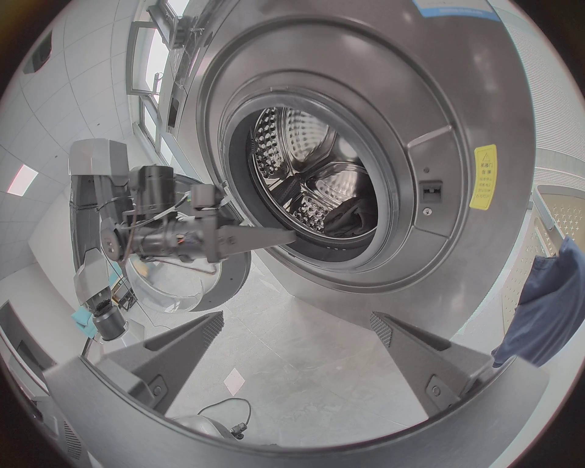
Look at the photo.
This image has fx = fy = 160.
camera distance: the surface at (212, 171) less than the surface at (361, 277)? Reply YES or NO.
NO.
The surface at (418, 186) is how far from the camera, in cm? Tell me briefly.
11.9 centimeters from the camera.
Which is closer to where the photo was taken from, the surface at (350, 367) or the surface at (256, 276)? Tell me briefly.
The surface at (350, 367).
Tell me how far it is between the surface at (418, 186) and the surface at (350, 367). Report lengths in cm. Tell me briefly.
Just about 49.9 centimeters.
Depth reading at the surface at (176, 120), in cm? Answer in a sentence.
That's 25.9 centimeters.
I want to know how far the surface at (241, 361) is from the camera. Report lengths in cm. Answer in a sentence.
The surface at (241, 361) sits about 51.0 centimeters away.
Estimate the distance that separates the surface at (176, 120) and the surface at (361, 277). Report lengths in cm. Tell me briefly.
Best guess: 51.7 centimeters.
